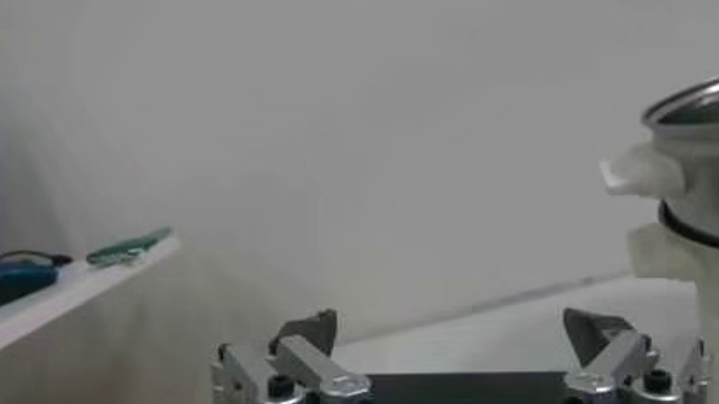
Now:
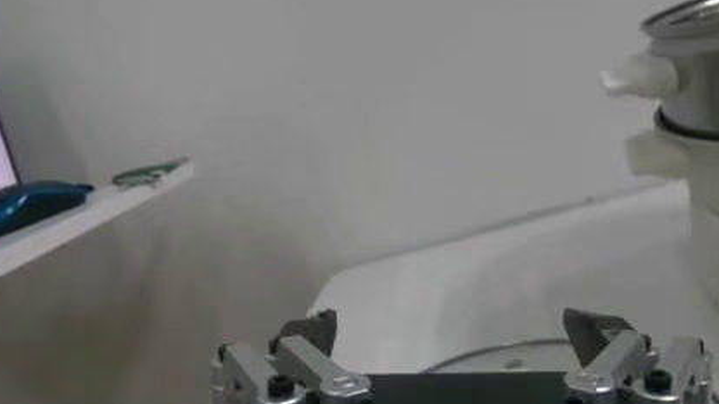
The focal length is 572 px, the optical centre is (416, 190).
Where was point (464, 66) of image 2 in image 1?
[458, 141]
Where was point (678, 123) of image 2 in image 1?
[685, 222]
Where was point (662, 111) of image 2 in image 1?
[667, 206]
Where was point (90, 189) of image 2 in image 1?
[67, 261]
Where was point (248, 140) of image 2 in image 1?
[234, 211]
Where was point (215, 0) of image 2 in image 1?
[206, 70]
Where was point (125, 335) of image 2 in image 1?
out of view
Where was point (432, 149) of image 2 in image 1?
[425, 224]
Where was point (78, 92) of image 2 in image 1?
[62, 158]
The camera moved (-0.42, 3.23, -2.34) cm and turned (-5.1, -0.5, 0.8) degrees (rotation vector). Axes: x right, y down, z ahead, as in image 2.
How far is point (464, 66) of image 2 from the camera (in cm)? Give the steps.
Same point in image 1: (458, 141)
Lens distortion: small
Corrected for the turn = (458, 141) rotated by (5.1, 0.5, -0.8) degrees = (462, 89)
Parallax in y = 89 − 66 = 23 px
Pixels from centre = 89 − 190 = -101 px
Depth = (focal length × move down − pixels from centre × move ahead) / parallax = (572 × 3.23 − (-101) × (-2.34)) / 23 = (1847.56 − 236.34) / 23 = 1611.22 / 23 = 70.1 cm
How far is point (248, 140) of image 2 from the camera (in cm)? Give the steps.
Same point in image 1: (234, 211)
Lens distortion: small
Corrected for the turn = (234, 211) rotated by (5.1, 0.5, -0.8) degrees = (239, 163)
Parallax in y = 163 − 140 = 23 px
Pixels from centre = 163 − 190 = -27 px
Depth = (focal length × move down − pixels from centre × move ahead) / parallax = (572 × 3.23 − (-27) × (-2.34)) / 23 = (1847.56 − 63.18) / 23 = 1784.38 / 23 = 77.6 cm
